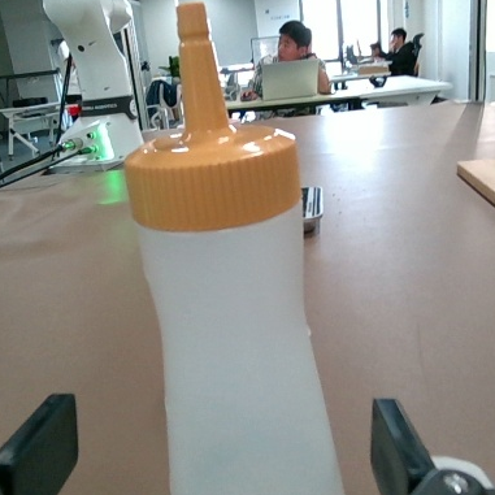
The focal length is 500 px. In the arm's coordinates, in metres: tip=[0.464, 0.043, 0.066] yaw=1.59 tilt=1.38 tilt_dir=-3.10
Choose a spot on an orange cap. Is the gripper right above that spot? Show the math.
Orange cap: at (216, 176)
Spot straight below the gripper: (228, 407)
Offset right in the picture ≈ 0.008 m (measured parallel to the ground, though from here the point appears left of the landing spot)
Offset up in the picture ≈ -0.011 m (measured parallel to the ground, though from here the point appears above the landing spot)
Picture right, in the arm's axes = (cos(yaw), sin(yaw)) = (cos(1.59), sin(1.59)) = (-0.019, 1.000)
Picture up, in the arm's axes = (-sin(yaw), cos(yaw)) = (-1.000, -0.019)
Move = offset right * picture right + offset up * picture up = 0.008 * (-0.019, 1.000) + (-0.011) * (-1.000, -0.019) = (0.011, 0.008) m
New position = tip + move = (0.464, 0.043) + (0.011, 0.008) = (0.475, 0.051) m
Distance to move = sqrt(0.011^2 + 0.008^2) = 0.014 m
Lined up (within 0.02 m)? 0.014 < 0.02, so yes
